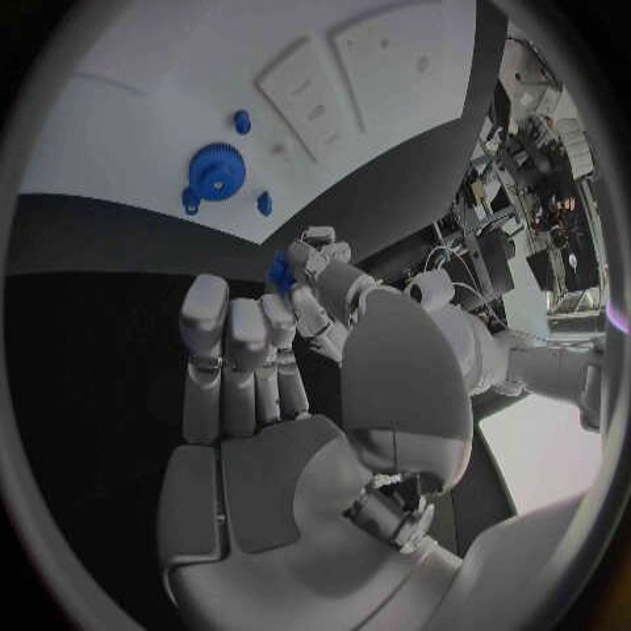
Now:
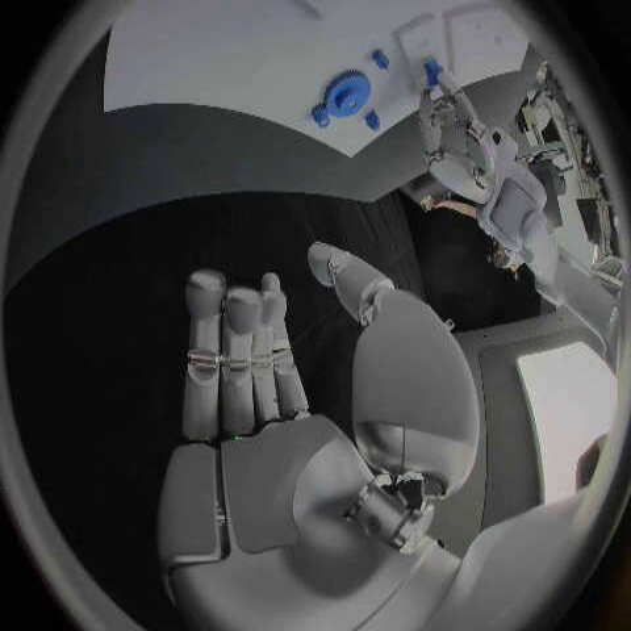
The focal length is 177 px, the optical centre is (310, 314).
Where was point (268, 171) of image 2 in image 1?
[164, 256]
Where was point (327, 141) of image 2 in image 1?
[221, 227]
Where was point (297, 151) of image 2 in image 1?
[189, 238]
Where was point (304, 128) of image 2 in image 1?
[183, 214]
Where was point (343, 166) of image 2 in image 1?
[257, 253]
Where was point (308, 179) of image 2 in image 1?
[217, 265]
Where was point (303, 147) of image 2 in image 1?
[194, 234]
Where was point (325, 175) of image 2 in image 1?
[237, 262]
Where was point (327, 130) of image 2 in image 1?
[215, 216]
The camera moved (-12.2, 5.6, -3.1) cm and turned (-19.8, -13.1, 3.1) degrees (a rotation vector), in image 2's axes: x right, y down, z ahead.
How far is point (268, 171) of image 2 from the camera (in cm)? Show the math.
Match in image 1: (164, 256)
Lens distortion: too large to triangulate
Estimated depth ≈ 27.2 cm
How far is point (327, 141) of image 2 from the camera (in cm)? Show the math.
Match in image 1: (221, 227)
Lens distortion: too large to triangulate
Estimated depth ≈ 24.6 cm
